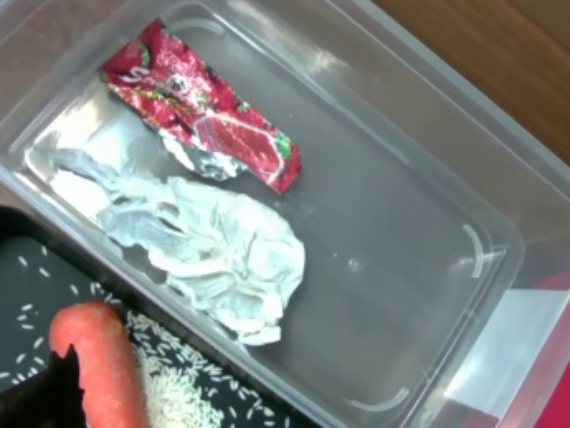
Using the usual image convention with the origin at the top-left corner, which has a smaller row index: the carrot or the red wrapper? the red wrapper
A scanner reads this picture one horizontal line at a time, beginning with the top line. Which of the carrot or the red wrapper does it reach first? the red wrapper
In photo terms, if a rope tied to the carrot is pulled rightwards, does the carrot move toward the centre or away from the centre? toward the centre
